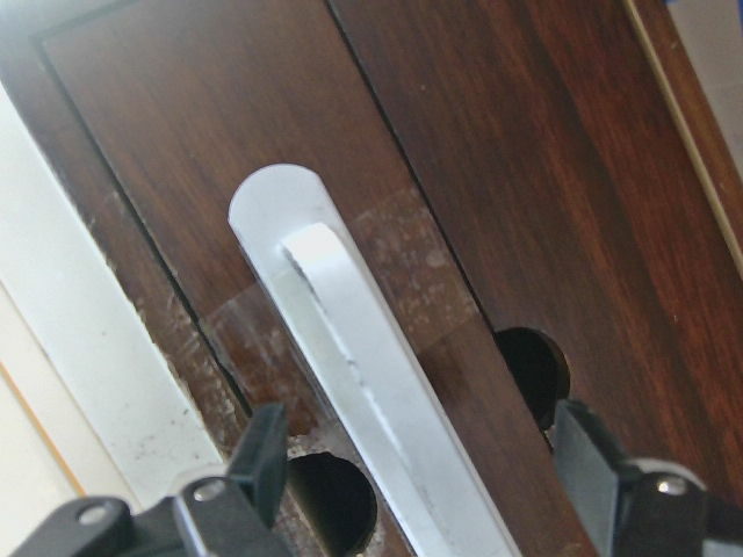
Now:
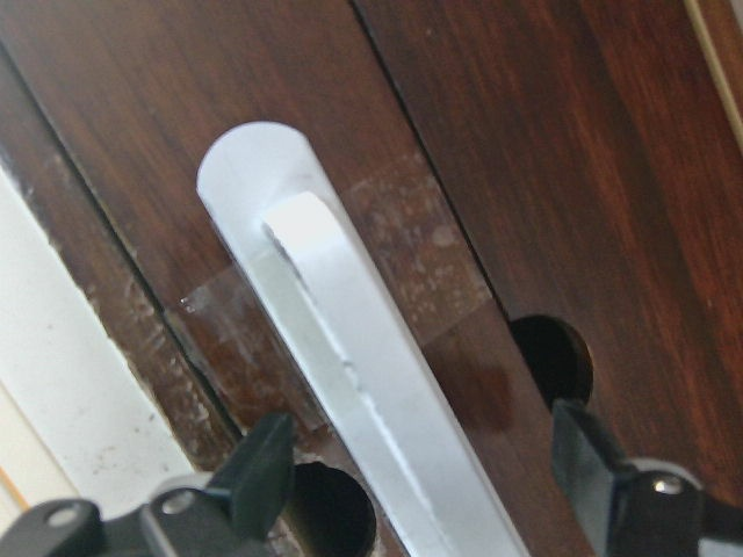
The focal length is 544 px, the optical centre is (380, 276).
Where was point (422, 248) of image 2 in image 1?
[417, 269]
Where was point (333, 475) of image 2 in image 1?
[340, 464]
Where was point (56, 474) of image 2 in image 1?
[104, 458]
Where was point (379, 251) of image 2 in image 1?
[380, 271]
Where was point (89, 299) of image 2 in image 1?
[138, 310]
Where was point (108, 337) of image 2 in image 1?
[152, 342]
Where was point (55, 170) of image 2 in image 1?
[113, 204]
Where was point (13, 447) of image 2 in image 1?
[71, 435]
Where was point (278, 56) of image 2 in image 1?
[296, 109]
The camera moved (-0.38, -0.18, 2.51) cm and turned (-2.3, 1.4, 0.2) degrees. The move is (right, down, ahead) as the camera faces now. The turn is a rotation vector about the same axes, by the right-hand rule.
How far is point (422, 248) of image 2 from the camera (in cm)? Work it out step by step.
Same point in image 1: (417, 269)
Lens distortion: small
Without the rotation = (417, 269) rotated by (2.3, -1.4, -0.2) degrees = (404, 247)
Disparity in x = 404 − 422 = -18 px
Pixels from centre = 404 − 380 = 24 px
Depth = (focal length × move right − pixels from centre × move ahead) / disparity = (544 × (-0.38) − 24 × 2.51) / (-18) = (-206.72 − 60.24) / (-18) = -266.96 / (-18) = 14.8 cm
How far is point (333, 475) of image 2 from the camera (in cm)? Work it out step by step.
Same point in image 1: (340, 464)
Lens distortion: small
Without the rotation = (340, 464) rotated by (2.3, -1.4, -0.2) degrees = (328, 440)
Disparity in y = 440 − 475 = -35 px
Pixels from centre = 440 − 276 = 164 px
Depth = (focal length × move down − pixels from centre × move ahead) / disparity = (544 × (-0.18) − 164 × 2.51) / (-35) = (-97.92 − 411.64) / (-35) = -509.56 / (-35) = 14.6 cm
